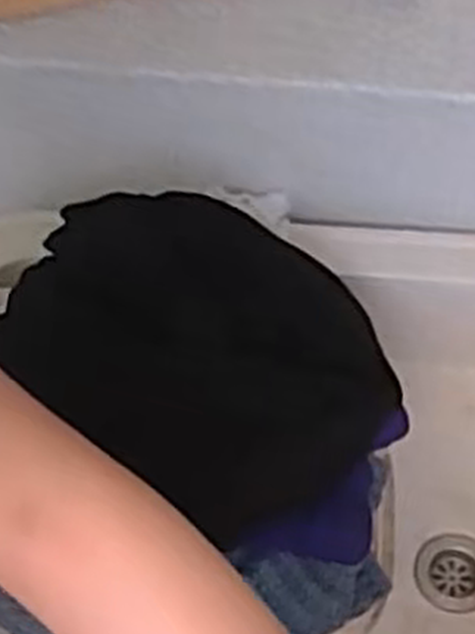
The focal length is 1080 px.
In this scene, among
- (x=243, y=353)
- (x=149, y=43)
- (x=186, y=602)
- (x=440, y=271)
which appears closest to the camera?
(x=186, y=602)

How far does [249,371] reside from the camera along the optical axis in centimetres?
68.6

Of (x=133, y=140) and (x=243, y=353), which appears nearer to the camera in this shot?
(x=243, y=353)

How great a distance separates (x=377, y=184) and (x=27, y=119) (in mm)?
258

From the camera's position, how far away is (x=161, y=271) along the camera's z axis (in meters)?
0.703

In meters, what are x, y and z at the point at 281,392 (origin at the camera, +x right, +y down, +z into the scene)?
(0.027, 0.048, 0.685)

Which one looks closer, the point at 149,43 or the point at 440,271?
the point at 149,43

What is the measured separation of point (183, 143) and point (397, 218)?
17.4 cm

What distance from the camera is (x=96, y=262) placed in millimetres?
703

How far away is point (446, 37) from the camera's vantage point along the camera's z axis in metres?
0.775

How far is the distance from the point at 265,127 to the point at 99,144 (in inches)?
4.98

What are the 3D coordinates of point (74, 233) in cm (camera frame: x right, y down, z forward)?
(-10.8, -5.5, 72.4)

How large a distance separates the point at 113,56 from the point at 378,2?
18.5 cm

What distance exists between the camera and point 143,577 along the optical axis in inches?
16.59

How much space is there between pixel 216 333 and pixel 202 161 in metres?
0.174

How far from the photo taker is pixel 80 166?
837 millimetres

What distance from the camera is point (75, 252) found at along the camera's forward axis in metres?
0.713

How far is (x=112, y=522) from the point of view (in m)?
0.419

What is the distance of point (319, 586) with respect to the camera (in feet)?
2.414

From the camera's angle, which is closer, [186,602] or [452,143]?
[186,602]

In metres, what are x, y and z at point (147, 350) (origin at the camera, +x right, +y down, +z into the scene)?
(-0.056, 0.021, 0.674)

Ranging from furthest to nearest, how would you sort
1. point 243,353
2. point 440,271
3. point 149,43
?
point 440,271
point 149,43
point 243,353

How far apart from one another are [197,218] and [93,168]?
0.475ft
